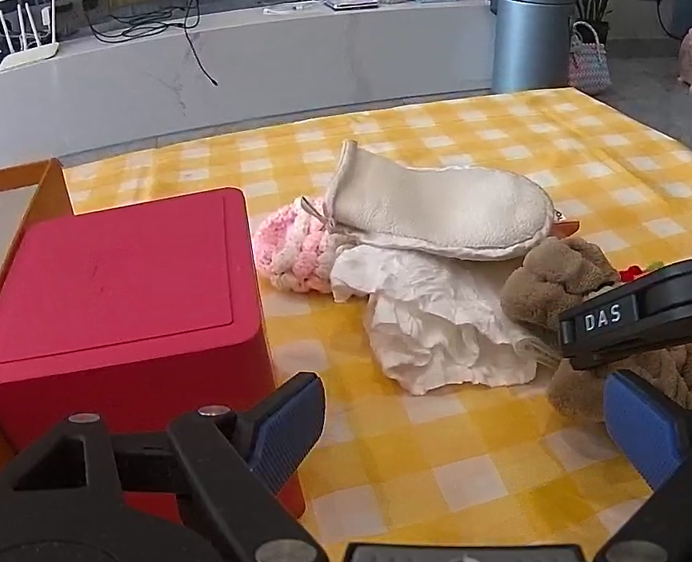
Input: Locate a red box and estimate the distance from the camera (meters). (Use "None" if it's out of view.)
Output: (x=126, y=296), 0.21m
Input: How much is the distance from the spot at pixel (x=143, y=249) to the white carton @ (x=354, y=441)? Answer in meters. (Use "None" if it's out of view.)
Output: None
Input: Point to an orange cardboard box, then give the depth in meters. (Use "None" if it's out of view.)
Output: (x=47, y=194), 0.30m
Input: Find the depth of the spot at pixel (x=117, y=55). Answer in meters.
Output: 1.48
